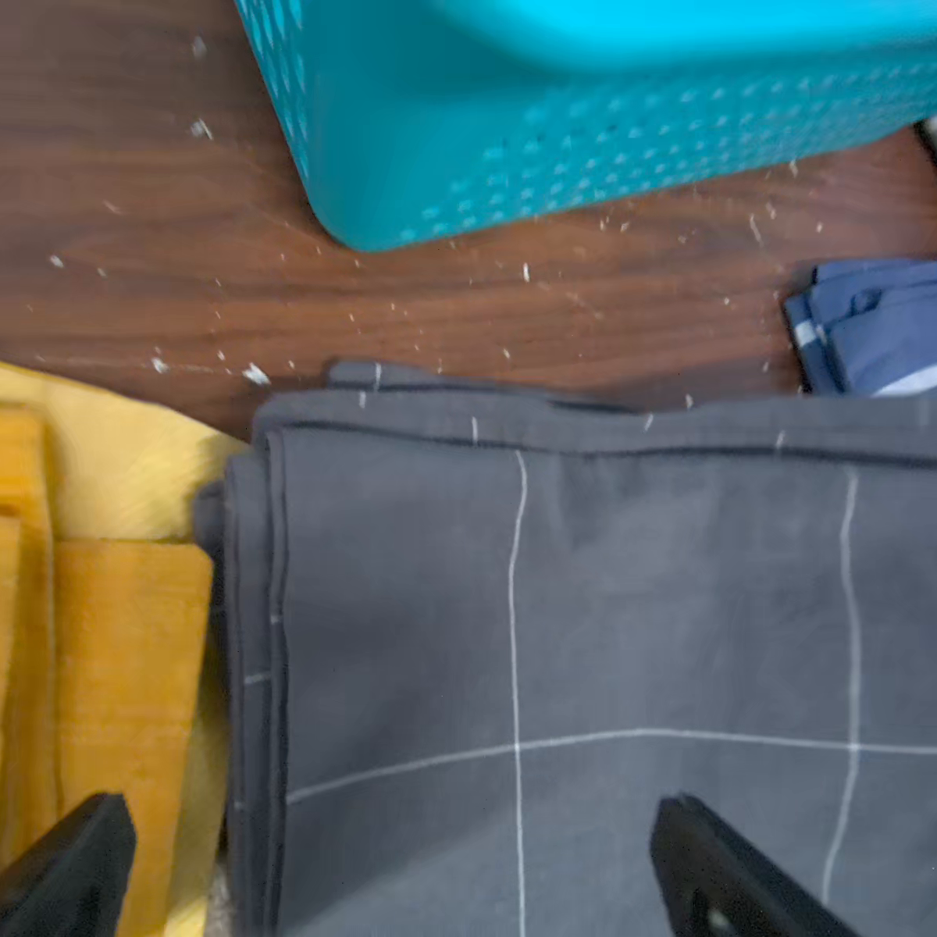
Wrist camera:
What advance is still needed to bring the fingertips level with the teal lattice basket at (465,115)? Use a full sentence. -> The approach-axis offset between the TCP and the teal lattice basket is 5.1 cm.
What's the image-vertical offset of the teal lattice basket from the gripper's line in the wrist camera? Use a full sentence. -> The up/down offset of the teal lattice basket from the tool axis, in the end effector's frame, is 10.1 cm up.
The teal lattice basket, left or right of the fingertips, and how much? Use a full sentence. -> I need to move sideways to line up with the teal lattice basket, and the move is 1.3 cm to the right.
